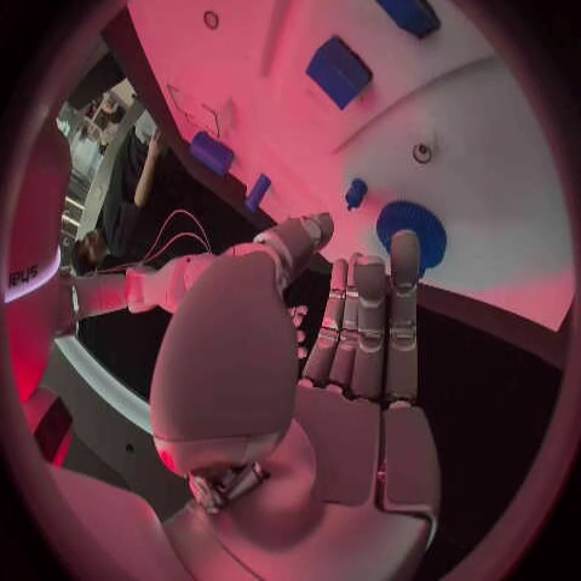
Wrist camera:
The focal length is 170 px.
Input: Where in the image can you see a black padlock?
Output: Not visible.
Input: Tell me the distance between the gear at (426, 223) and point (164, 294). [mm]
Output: About 479 mm.
